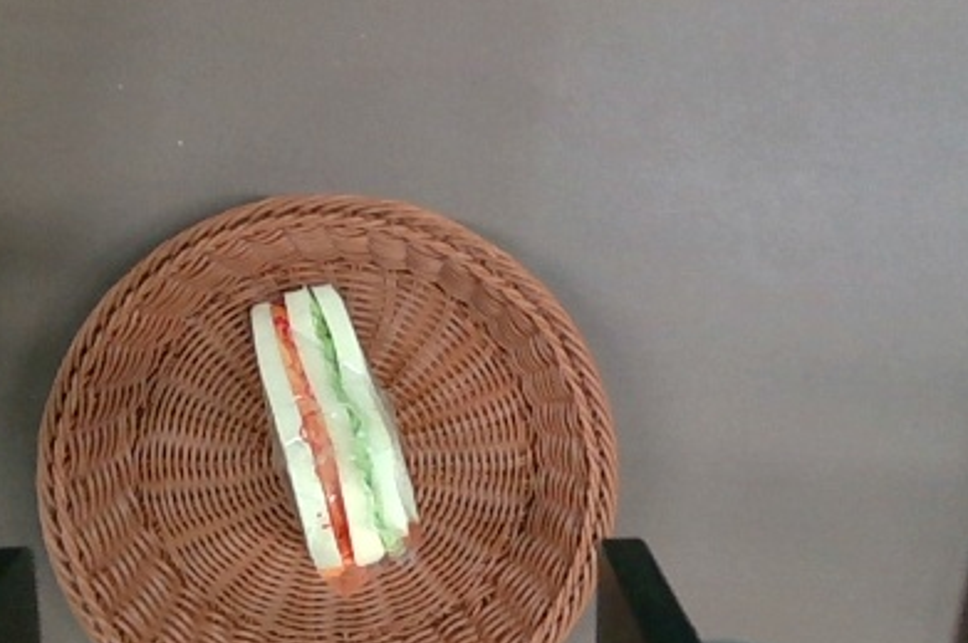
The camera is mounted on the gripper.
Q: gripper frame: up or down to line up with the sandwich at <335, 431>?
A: down
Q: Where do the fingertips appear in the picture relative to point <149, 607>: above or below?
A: above
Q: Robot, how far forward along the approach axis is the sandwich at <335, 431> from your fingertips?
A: about 27.5cm
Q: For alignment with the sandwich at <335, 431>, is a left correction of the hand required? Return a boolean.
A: true
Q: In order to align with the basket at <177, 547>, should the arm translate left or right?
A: left
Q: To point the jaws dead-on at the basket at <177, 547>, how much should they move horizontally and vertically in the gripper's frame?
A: left by 13.7cm; down by 18.1cm
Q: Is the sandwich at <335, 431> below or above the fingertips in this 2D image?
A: above
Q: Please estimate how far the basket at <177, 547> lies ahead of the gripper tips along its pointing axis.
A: about 34.1cm
